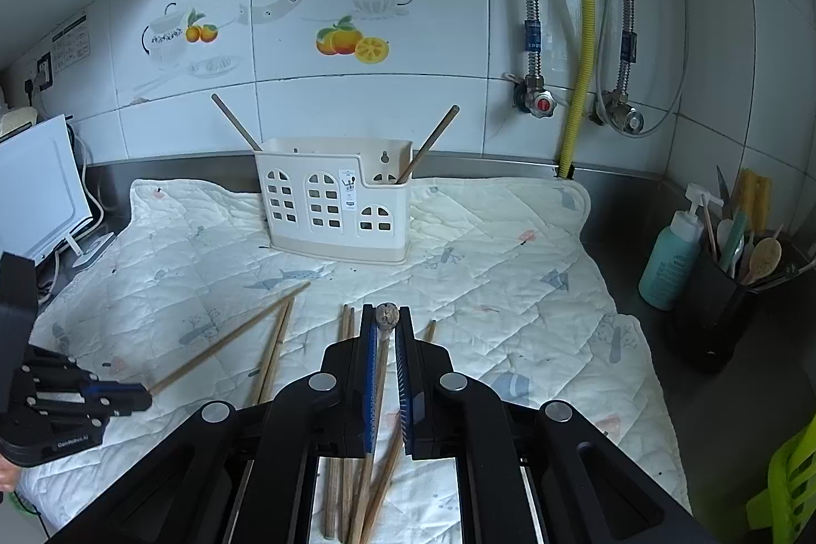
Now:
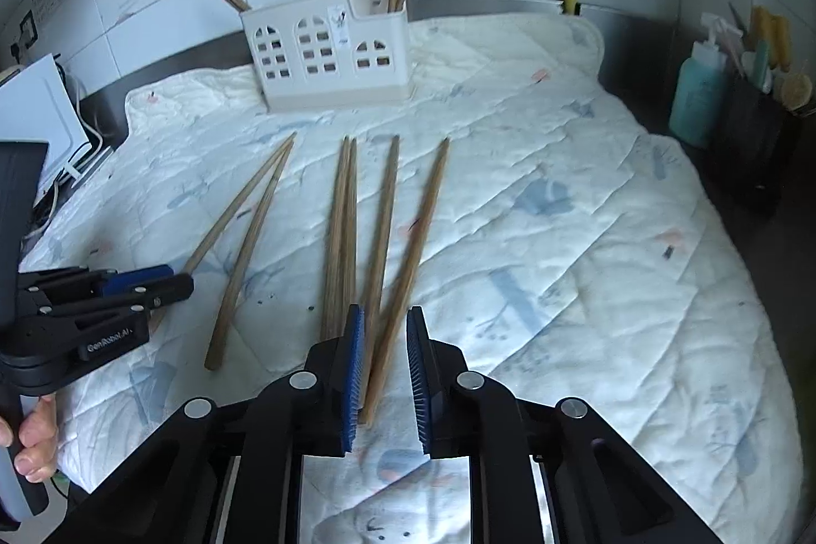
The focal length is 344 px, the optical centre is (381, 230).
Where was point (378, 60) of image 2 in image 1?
[380, 225]
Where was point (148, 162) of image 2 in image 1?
[153, 272]
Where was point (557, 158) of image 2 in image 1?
[526, 347]
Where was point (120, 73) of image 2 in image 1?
[128, 154]
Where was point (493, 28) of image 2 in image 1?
[489, 192]
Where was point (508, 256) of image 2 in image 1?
hidden
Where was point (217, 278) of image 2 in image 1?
hidden
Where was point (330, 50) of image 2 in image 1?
[336, 209]
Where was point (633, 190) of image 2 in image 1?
[585, 379]
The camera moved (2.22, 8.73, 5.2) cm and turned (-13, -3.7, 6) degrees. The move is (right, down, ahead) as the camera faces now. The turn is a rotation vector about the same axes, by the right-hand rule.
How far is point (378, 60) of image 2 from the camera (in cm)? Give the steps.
Match in image 1: (380, 225)
Lens distortion: too large to triangulate
Depth ≈ 34.4 cm
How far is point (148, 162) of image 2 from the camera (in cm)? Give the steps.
Match in image 1: (153, 272)
Lens distortion: too large to triangulate
Depth ≈ 38.2 cm
